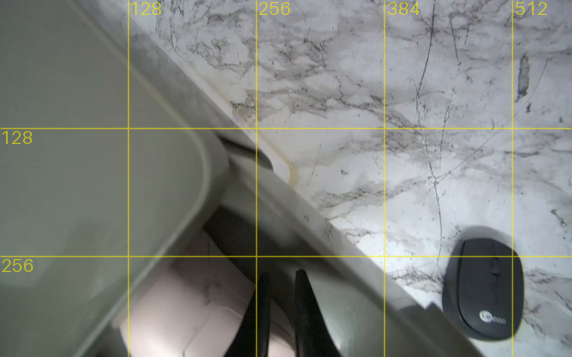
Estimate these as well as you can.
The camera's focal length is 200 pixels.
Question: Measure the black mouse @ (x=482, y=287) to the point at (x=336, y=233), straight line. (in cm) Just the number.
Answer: 14.4

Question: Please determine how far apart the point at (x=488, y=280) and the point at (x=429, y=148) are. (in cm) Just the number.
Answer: 13.5

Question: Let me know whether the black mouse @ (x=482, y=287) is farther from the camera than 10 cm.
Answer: Yes.

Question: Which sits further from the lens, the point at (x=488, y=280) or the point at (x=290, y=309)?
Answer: point at (x=488, y=280)

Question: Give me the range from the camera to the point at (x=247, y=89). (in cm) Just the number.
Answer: 27.8

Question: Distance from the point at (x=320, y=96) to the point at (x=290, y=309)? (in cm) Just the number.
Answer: 22.2

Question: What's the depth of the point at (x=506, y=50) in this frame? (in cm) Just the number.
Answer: 22.1

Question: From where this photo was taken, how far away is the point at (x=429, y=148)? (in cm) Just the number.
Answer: 23.2

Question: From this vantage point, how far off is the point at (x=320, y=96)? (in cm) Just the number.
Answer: 25.8

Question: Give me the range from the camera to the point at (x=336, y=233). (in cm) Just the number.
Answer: 24.9

